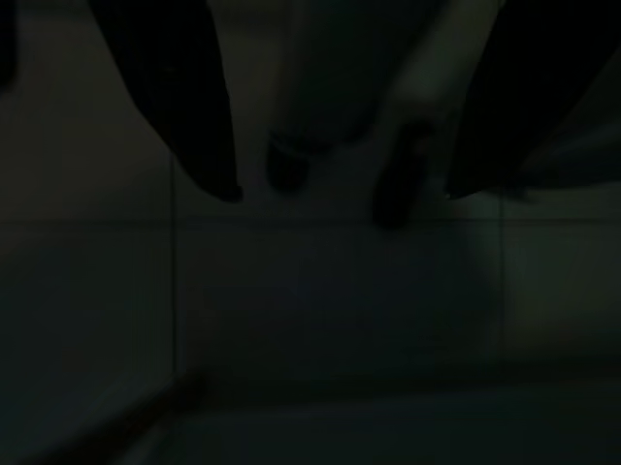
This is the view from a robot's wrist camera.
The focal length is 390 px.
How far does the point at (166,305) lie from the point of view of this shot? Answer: 58.3 cm
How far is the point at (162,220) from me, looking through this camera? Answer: 57.7 cm
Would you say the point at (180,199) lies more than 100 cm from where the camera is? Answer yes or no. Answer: no
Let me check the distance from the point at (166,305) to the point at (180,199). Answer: 16.4 cm
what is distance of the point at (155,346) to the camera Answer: 58.0 cm
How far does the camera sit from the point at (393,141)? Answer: 61.6 cm
